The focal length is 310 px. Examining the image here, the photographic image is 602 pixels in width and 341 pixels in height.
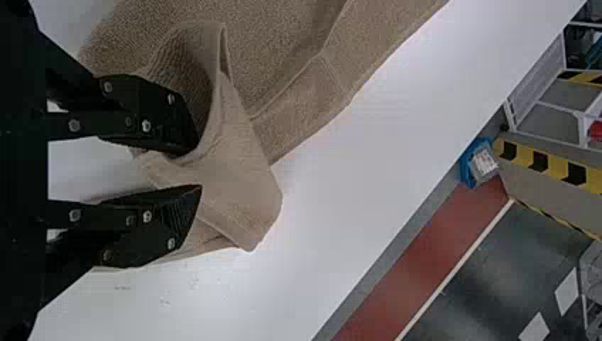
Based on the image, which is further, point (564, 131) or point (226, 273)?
point (564, 131)

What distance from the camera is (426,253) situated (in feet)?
7.48

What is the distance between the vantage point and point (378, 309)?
88.76 inches

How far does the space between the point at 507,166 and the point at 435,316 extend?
160.9 centimetres

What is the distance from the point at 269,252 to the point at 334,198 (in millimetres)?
106

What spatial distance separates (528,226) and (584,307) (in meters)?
6.33

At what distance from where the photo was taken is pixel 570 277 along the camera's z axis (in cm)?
524.1

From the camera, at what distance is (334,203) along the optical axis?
15.86 inches

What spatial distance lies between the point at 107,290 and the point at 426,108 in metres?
0.43

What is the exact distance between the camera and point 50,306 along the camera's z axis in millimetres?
274

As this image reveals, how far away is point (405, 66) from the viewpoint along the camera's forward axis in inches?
14.78

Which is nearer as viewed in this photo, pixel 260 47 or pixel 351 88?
pixel 260 47

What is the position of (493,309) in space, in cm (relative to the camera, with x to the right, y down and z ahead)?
(229.6, 171.0, 373.5)

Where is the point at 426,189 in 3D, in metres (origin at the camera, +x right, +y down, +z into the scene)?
(0.192, 0.033, 0.488)

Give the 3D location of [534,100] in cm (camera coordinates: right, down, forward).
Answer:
(150.0, -45.2, 200.0)

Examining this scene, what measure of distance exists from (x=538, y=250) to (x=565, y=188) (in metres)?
2.43

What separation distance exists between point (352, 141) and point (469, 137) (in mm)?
235

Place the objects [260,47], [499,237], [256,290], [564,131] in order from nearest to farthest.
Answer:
[260,47] < [256,290] < [564,131] < [499,237]

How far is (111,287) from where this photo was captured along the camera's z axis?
0.966ft

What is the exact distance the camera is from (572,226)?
2.20 m

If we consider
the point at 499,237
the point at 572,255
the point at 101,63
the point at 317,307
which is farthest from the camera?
the point at 572,255

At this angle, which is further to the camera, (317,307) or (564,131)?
(564,131)

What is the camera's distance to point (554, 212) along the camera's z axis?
2214 millimetres
